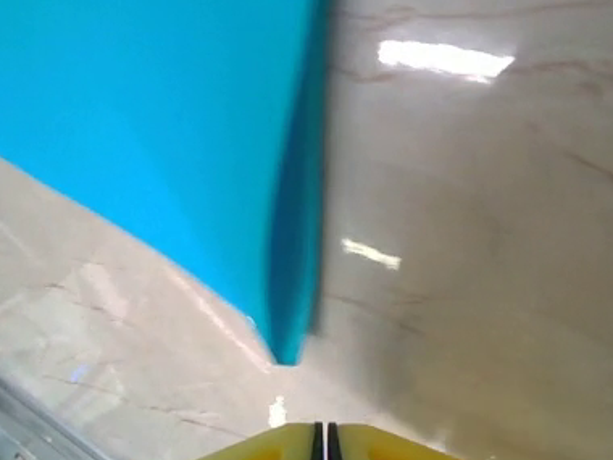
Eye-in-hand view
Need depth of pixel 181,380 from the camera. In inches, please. 5.7 in
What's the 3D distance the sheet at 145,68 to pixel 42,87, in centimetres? 3.1 cm
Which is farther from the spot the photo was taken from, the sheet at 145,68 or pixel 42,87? pixel 42,87
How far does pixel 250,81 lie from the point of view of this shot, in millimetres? 74 mm
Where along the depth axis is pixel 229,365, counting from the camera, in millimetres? 124 mm
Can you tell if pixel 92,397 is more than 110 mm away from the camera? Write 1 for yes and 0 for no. 1
